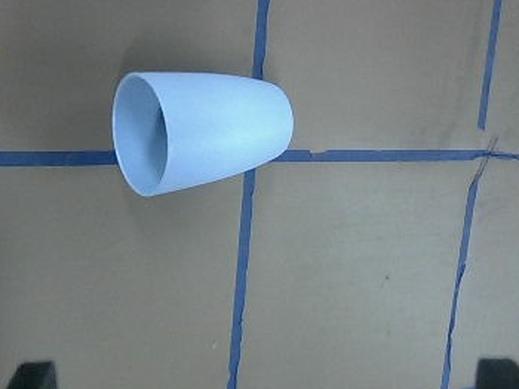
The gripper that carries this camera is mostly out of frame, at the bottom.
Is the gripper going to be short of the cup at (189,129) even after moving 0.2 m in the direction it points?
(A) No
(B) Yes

B

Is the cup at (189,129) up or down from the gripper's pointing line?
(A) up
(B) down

A

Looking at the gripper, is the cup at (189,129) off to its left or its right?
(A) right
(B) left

B

